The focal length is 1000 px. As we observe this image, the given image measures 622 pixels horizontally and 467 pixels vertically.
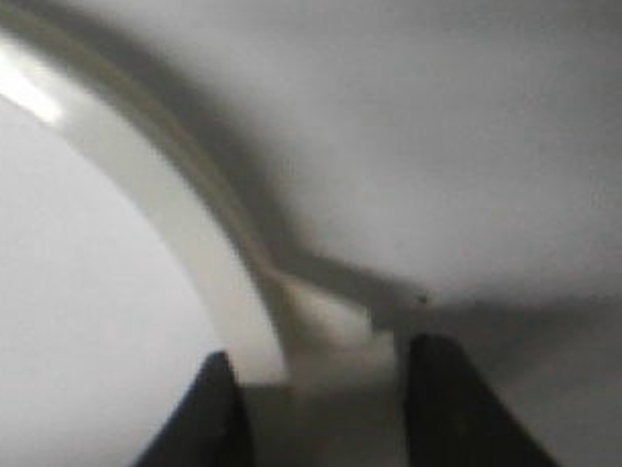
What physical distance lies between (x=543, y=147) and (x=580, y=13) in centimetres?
1.8

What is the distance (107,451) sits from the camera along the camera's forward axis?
13.9 centimetres

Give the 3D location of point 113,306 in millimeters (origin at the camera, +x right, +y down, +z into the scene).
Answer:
(-26, 10, 135)

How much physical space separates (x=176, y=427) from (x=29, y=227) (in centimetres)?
4.8

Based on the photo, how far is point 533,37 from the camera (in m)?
0.128

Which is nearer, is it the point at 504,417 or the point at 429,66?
the point at 504,417

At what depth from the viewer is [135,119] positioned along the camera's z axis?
113 mm

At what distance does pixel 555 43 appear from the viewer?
0.419ft

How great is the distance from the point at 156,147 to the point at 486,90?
4.5 centimetres

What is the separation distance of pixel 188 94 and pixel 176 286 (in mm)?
25

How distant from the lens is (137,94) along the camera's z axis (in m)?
0.123

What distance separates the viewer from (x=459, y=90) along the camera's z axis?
129mm

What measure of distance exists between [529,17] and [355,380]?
51 mm

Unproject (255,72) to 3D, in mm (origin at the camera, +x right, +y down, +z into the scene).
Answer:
(-7, -21, 127)

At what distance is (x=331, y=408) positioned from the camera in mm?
117

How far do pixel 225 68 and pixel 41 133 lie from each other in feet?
0.083

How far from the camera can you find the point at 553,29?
0.418ft

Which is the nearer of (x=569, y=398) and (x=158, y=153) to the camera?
(x=158, y=153)

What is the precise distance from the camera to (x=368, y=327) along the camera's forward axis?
11.9 centimetres

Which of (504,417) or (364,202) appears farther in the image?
(364,202)

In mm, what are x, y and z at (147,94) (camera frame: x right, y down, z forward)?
(-21, -18, 126)
